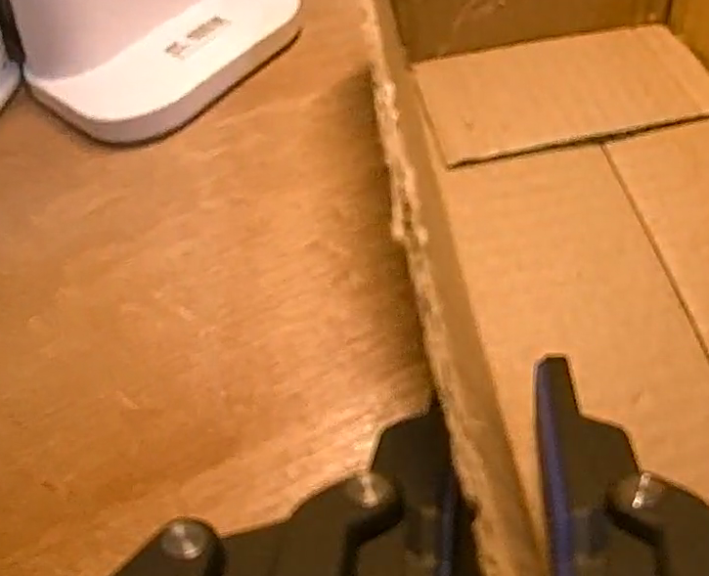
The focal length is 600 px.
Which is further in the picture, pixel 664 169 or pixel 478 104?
pixel 478 104

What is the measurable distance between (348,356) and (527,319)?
0.149ft

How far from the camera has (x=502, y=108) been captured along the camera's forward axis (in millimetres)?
186

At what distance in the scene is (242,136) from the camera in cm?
19.2

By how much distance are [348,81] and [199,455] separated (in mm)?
136

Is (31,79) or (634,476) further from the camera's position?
(31,79)

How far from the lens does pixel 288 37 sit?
216 mm

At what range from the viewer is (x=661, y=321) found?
14.0 cm

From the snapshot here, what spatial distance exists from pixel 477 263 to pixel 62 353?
116 mm

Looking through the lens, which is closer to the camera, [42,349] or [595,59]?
[42,349]

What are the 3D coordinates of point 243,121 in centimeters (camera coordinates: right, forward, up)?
(-3.9, 19.7, 5.5)

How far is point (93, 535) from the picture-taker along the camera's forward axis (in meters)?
0.12

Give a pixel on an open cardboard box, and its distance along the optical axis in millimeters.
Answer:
[698,222], 153 millimeters

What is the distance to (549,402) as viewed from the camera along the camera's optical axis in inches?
4.08

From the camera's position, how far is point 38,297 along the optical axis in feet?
0.53

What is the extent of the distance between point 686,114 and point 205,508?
0.19 metres

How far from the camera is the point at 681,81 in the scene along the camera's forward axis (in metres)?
0.18

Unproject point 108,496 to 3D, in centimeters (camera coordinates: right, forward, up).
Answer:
(-6.1, 12.9, -4.9)
